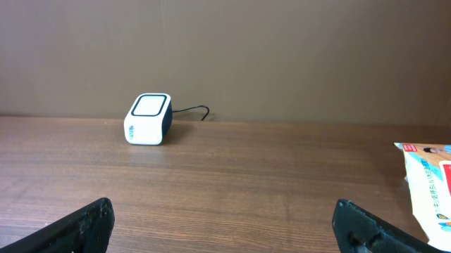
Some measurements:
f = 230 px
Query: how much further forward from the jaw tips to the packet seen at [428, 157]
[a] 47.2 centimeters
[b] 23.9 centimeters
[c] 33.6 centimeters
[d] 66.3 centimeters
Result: b
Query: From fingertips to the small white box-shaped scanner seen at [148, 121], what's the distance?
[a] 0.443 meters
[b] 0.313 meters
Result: a
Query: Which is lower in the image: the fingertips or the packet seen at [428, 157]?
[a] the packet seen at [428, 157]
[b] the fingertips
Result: b
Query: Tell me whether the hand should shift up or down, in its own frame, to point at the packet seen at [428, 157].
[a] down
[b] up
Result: a
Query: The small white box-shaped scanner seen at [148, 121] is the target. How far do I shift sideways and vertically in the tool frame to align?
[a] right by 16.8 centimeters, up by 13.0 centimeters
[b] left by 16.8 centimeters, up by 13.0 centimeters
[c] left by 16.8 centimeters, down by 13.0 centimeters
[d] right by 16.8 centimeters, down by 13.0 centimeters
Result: c
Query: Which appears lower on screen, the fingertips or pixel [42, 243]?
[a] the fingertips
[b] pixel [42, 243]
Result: b
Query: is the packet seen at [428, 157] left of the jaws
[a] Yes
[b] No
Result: b
